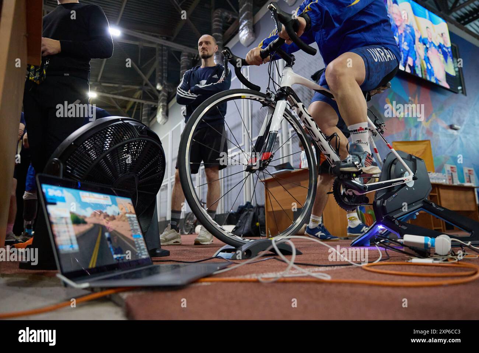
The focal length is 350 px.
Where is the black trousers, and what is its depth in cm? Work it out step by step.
Pixel: (49, 137)
Edges: (38, 268), (55, 76)
Size in pixels = √((55 − 38)² + (268 − 76)²) = 193 px
Physical size ≈ 87.4 cm
Depth = focal length × physical size / size in pixels = 350 × 87.4 / 193 = 158.5 cm
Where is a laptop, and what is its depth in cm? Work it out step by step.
Pixel: (104, 239)
Edges: (39, 195), (184, 284)
Size in pixels = √((184 − 39)² + (284 − 195)²) = 170 px
Physical size ≈ 42.4 cm
Depth = focal length × physical size / size in pixels = 350 × 42.4 / 170 = 87.3 cm
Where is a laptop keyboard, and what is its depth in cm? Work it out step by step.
Pixel: (144, 272)
Edges: (105, 279), (180, 265)
Size in pixels = √((180 − 105)² + (279 − 265)²) = 76 px
Physical size ≈ 19.3 cm
Depth = focal length × physical size / size in pixels = 350 × 19.3 / 76 = 88.9 cm
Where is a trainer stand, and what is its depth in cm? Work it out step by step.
Pixel: (253, 250)
Edges: (214, 253), (299, 250)
Size in pixels = √((299 − 214)² + (253 − 250)²) = 85 px
Physical size ≈ 30.1 cm
Depth = focal length × physical size / size in pixels = 350 × 30.1 / 85 = 123.9 cm
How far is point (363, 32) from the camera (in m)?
1.698
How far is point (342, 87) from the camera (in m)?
1.561
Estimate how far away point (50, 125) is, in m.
1.569
